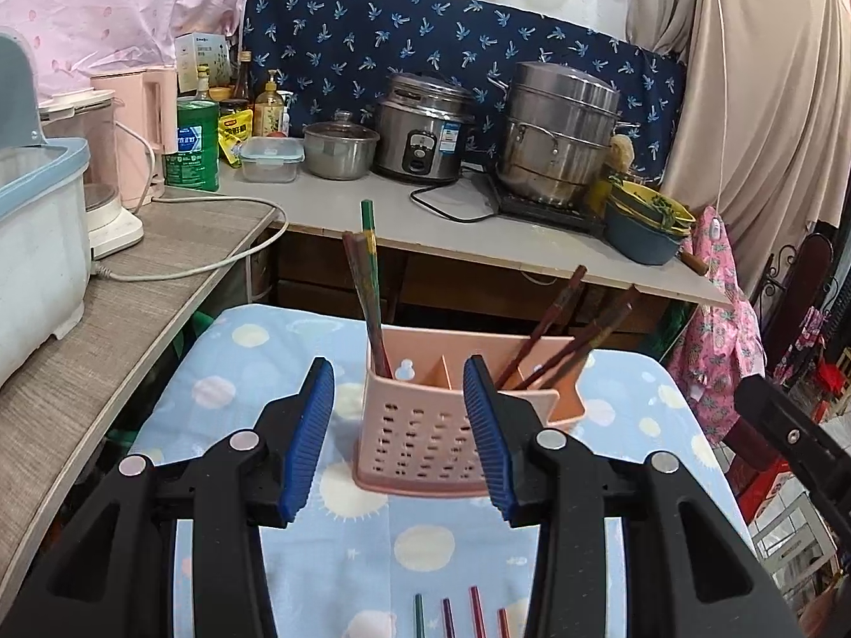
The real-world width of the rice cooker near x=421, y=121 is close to 23.4 cm.
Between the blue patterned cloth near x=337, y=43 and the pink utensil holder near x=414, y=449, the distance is 114.0 cm.
